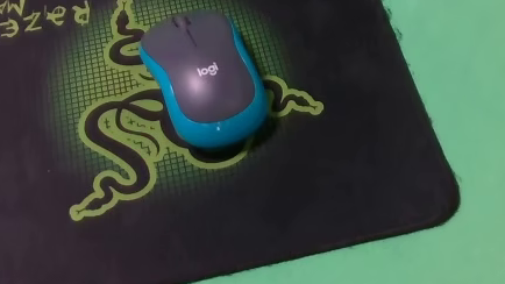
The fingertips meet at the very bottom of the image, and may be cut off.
how much to nudge the hand left or right for the green snake logo
A: right 6.5cm
B: left 6.5cm
B
how much to nudge the hand left or right for the mouse
A: right 2.5cm
B: left 2.5cm
B
Along the line the hand is pointing, how far ahead of the fingertips does the green snake logo lie?
A: 25.4cm
B: 48.3cm
A
Along the gripper's axis, how far is the mouse ahead of the jaws?
A: 13.6cm
B: 24.9cm
B
